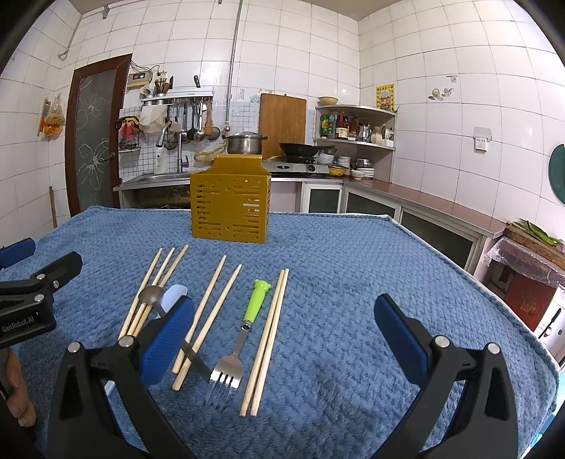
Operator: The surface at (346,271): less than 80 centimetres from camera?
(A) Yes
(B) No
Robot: A
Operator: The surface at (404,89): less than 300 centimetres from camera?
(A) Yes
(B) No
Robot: A
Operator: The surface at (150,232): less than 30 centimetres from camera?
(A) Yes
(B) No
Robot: B
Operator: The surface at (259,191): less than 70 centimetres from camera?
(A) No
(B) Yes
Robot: B
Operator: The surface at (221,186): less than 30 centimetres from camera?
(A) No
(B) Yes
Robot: A
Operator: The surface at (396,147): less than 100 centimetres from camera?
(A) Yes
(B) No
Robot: B
